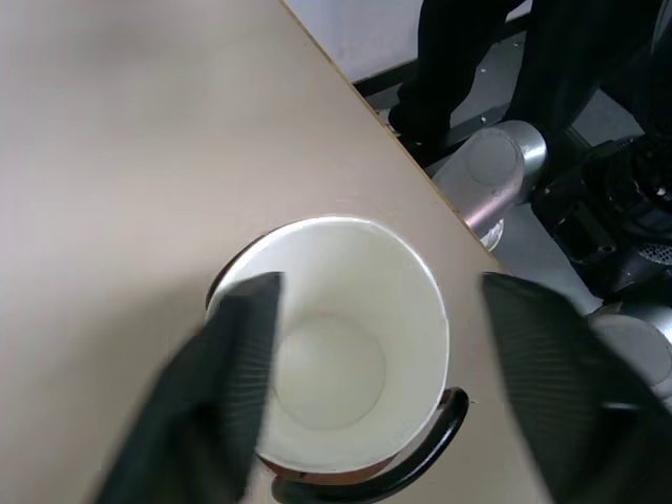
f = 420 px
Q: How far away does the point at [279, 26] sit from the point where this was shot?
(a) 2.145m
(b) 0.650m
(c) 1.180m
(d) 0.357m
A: (d)
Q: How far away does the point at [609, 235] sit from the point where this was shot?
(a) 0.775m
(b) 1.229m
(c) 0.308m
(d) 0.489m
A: (c)
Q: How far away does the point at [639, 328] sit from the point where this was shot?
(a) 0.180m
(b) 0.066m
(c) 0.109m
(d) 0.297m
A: (d)
